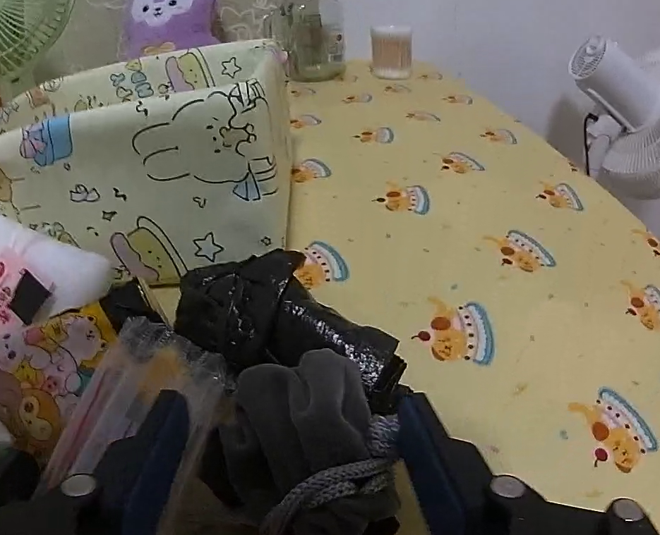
Operator: Let me know the depth of pixel (223, 273).
A) 17.8 cm
B) 9.5 cm
Robot: A)
Operator: Tell me the distance between the camera and pixel (138, 166).
A) 16.8 cm
B) 7.7 cm
Robot: A)
Operator: Roughly how far is pixel (127, 529) from pixel (223, 273) in the actual scene?
A) 6.8 cm
B) 12.6 cm
Robot: B)
Operator: What's the depth to pixel (586, 395)?
A) 15.0 cm
B) 10.3 cm
C) 7.1 cm
Robot: A)
Operator: Check whether pixel (325, 125) lies at a greater depth than pixel (127, 529).
A) Yes
B) No
Robot: A)
Operator: Along the viewing direction, how far away is pixel (140, 336)?
A) 9.0 cm
B) 13.0 cm
Robot: B)
Operator: How far into the scene is pixel (476, 159), counting from the camera?
A) 15.3 cm
B) 68.9 cm
C) 32.4 cm
Robot: C)
Operator: In the actual world, pixel (138, 166) is how far from pixel (140, 336)?
A) 3.6 cm
B) 7.8 cm
C) 35.8 cm
D) 16.7 cm
Robot: B)
